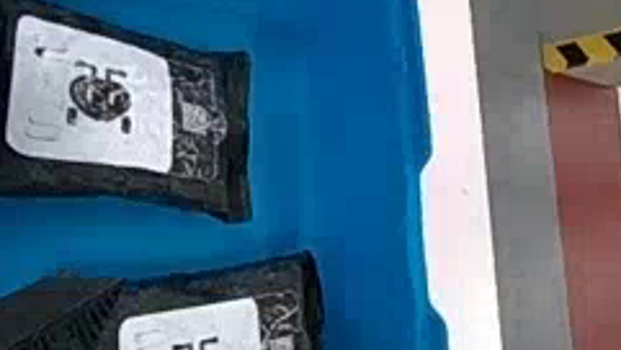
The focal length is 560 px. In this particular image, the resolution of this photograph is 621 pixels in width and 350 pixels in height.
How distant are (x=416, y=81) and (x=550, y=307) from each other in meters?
2.071

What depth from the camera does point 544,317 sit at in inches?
82.47

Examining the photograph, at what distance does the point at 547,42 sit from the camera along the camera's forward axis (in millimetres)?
2226

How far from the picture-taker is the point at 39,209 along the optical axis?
0.782ft

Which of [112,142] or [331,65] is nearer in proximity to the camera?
[112,142]

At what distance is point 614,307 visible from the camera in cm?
259.0

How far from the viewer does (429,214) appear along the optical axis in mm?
428

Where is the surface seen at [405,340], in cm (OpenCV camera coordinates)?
(5.1, 8.8, 30.3)

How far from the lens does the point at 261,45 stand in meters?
0.331

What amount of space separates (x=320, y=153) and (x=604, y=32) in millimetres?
2122

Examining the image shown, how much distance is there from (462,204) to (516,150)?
171.3 cm

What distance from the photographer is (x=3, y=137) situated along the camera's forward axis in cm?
20.4

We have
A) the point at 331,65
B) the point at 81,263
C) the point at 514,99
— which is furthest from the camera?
the point at 514,99

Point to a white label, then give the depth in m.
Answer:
[91,101], 0.226 m

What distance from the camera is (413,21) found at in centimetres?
31.0

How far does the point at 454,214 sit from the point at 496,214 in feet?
5.121

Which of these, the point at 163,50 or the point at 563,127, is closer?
the point at 163,50

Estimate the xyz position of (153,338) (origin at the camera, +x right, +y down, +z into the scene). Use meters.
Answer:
(-0.064, 0.067, 0.236)
